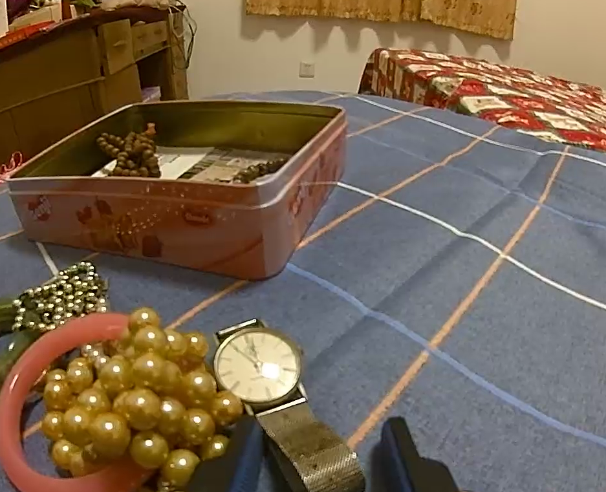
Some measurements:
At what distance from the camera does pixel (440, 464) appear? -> 0.3 feet
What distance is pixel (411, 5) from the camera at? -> 6.1 feet
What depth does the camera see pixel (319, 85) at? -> 7.3 feet
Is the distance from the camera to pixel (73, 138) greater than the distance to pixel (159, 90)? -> nope
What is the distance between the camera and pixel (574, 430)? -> 0.4 feet
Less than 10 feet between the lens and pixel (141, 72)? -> yep
